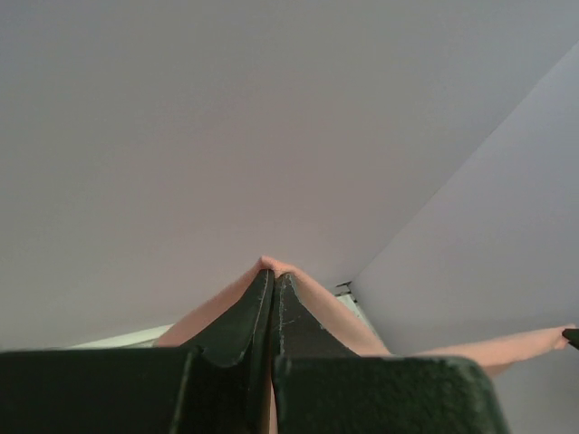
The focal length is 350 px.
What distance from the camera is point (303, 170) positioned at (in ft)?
1.694

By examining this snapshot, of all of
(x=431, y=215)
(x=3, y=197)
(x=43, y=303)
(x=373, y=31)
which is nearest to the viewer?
(x=3, y=197)

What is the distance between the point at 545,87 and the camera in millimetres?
672

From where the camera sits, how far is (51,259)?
408 millimetres

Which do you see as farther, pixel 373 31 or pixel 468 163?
pixel 468 163

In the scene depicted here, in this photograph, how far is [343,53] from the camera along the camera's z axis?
39.3 centimetres

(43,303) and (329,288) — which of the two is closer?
(43,303)

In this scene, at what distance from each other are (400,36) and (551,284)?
578 mm

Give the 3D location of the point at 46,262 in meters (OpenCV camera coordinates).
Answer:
(-0.280, 0.052, 0.408)

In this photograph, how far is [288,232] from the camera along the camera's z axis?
2.075 ft

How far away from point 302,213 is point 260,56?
0.303 m

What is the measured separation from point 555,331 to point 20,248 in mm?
722

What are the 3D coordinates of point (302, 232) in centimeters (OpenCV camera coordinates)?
(2.4, 2.9, 65.6)

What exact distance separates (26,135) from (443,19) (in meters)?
0.463

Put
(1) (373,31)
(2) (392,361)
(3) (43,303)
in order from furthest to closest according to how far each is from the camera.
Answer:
(3) (43,303)
(1) (373,31)
(2) (392,361)

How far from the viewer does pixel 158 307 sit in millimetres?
603

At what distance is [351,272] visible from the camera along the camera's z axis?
963mm

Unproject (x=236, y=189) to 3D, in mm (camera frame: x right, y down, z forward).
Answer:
(-71, -36, 476)

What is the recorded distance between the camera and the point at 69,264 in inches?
16.85

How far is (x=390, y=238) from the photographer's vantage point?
0.913 m

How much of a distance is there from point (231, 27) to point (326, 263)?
59.8 cm

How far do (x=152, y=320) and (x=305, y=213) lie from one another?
1.085 ft
